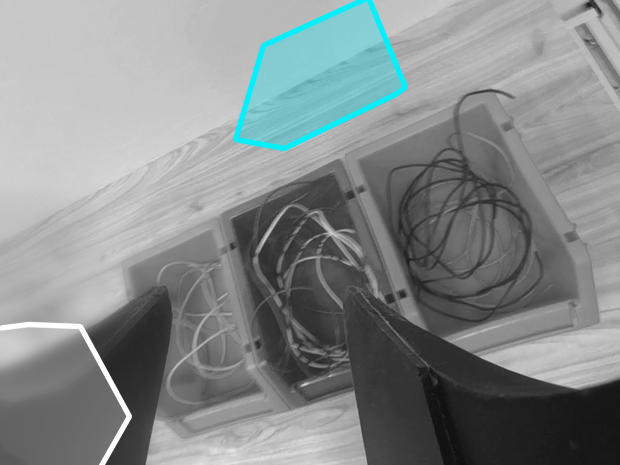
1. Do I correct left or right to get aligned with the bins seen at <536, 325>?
Right
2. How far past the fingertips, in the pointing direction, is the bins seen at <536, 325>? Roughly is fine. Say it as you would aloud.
Three inches
